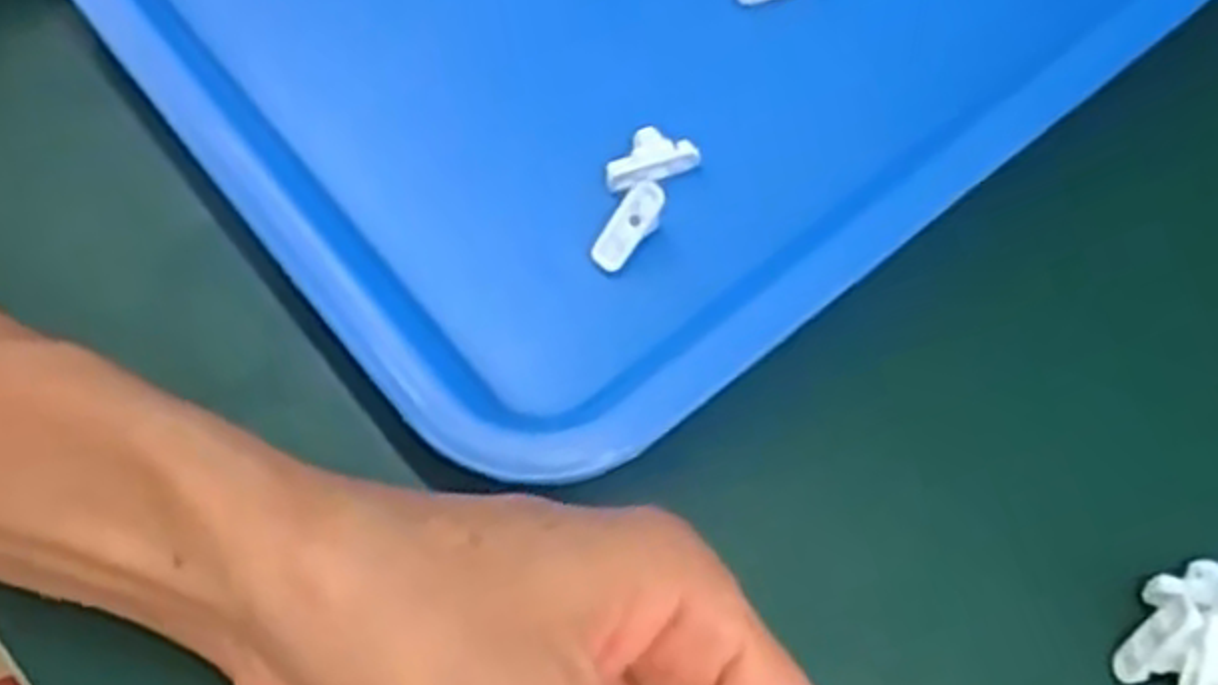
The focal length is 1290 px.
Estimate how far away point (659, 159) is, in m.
0.311
